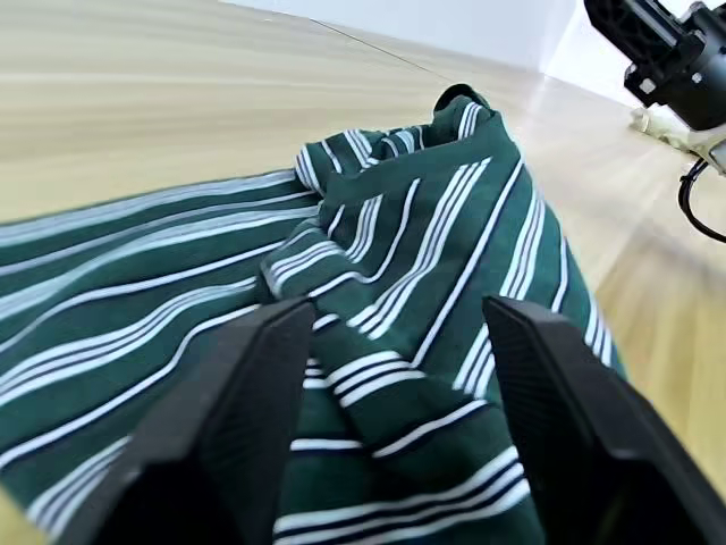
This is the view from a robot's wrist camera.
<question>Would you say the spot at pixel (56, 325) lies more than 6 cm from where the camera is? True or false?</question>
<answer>true</answer>
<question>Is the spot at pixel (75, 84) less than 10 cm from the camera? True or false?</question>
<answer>false</answer>
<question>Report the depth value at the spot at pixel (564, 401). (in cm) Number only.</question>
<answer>5.9</answer>
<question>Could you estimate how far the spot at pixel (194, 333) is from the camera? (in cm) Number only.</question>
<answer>12.6</answer>
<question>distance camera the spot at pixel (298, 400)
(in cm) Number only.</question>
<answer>8.9</answer>
